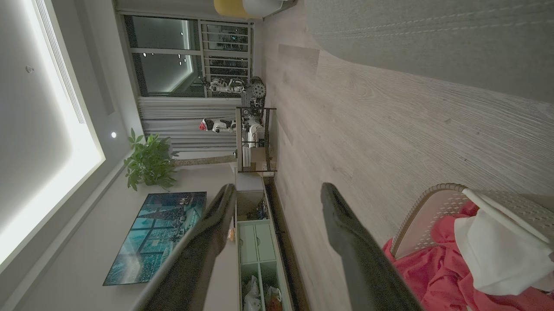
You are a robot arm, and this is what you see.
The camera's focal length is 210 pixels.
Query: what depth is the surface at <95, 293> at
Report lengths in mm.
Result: 1828 millimetres
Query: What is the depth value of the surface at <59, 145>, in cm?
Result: 264.6 centimetres
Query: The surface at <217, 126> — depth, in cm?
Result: 352.8 centimetres
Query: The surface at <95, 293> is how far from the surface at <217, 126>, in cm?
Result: 246.9 centimetres
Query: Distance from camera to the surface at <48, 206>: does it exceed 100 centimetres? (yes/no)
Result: Yes
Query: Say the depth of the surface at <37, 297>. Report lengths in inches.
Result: 69.8 inches
